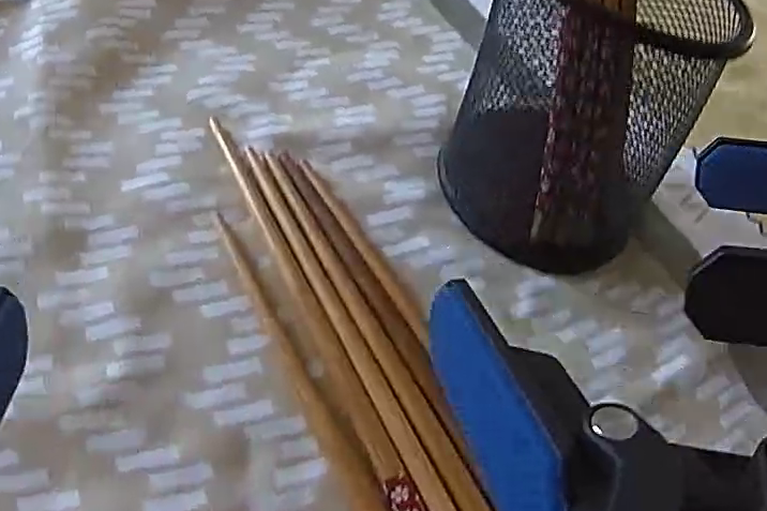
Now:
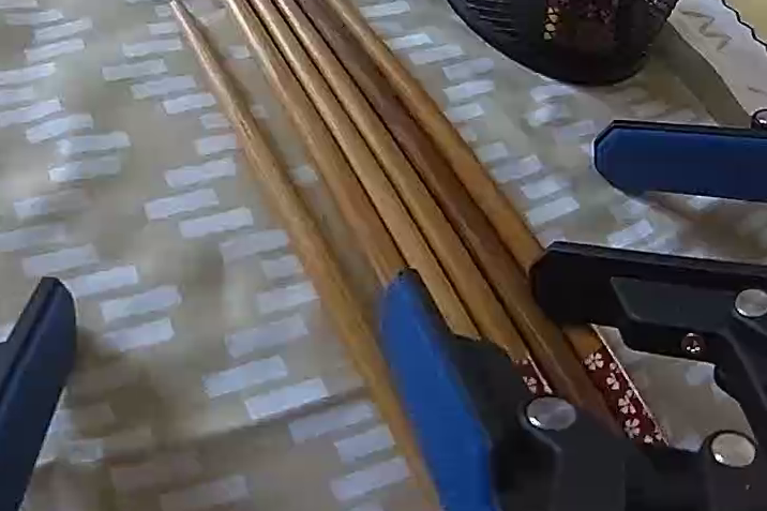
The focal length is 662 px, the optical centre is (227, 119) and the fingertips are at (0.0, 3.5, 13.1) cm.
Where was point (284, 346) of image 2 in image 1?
out of view
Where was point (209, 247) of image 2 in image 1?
[237, 433]
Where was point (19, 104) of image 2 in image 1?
[78, 304]
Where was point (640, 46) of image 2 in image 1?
[618, 233]
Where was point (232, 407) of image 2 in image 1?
out of view
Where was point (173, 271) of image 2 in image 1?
[207, 451]
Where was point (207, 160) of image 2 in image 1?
[237, 359]
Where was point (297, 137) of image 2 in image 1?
[312, 341]
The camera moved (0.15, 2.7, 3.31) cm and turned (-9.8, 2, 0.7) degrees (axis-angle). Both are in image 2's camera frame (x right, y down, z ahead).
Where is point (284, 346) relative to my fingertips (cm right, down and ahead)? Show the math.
Same point in image 1: out of view, so can't triangulate
Estimated depth ≈ 12.6 cm
Right of the camera ≈ 1.1 cm
Down from the camera ≈ 4.5 cm
Offset = (right, down, depth) − fingertips = (1.1, 4.5, 12.6) − (0.0, 3.5, 13.1) = (1.1, 1.0, -0.5) cm
Would closing now pinch that exact spot? yes
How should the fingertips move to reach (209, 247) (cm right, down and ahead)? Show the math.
Same point in image 1: (237, 433)
Lens distortion: too large to triangulate
Estimated depth ≈ 13.9 cm
Right of the camera = (x − centre x) × depth ÷ focal length = (209 − 227) × 13.9 ÷ 662 = -0.4 cm
Down from the camera = (y − centre y) × depth ÷ focal length = (247 − 119) × 13.9 ÷ 662 = 2.7 cm
Offset = (right, down, depth) − fingertips = (-0.4, 2.7, 13.9) − (0.0, 3.5, 13.1) = (-0.4, -0.8, 0.8) cm
Would closing now pinch that exact spot? maybe
